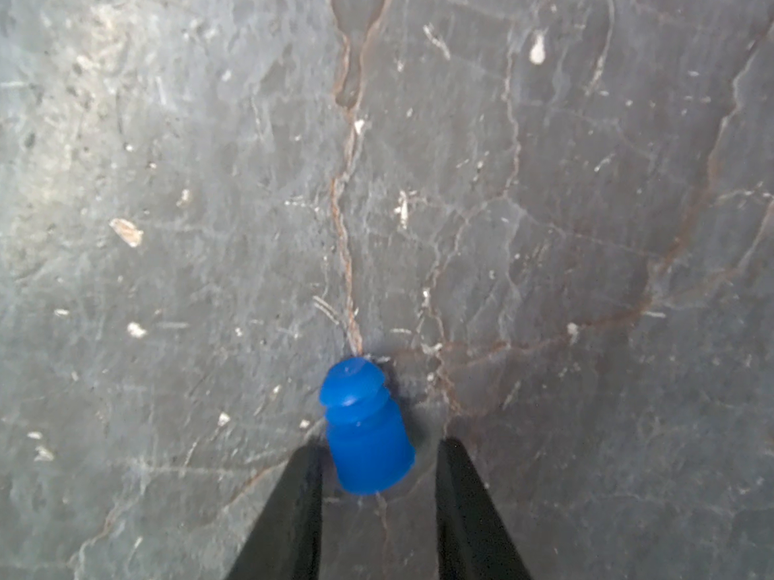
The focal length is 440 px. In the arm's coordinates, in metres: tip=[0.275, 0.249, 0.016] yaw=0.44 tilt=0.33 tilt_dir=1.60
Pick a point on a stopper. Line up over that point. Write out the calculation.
Stopper: at (363, 427)
Spot straight below the gripper: (374, 481)
Offset right in the picture ≈ -0.003 m
Offset up in the picture ≈ 0.013 m
Picture right, in the arm's axes = (cos(yaw), sin(yaw)) = (cos(0.44), sin(0.44)) = (0.905, 0.426)
Picture up, in the arm's axes = (-sin(yaw), cos(yaw)) = (-0.426, 0.905)
Move = offset right · picture right + offset up · picture up = -0.003 · (0.905, 0.426) + 0.013 · (-0.426, 0.905) = (-0.008, 0.010) m
New position = tip + move = (0.275, 0.249) + (-0.008, 0.010) = (0.267, 0.259) m
Distance to move = √((-0.008)² + 0.010²) = 0.013 m
Lined up already (within 0.02 m)? 0.013 < 0.02, so yes
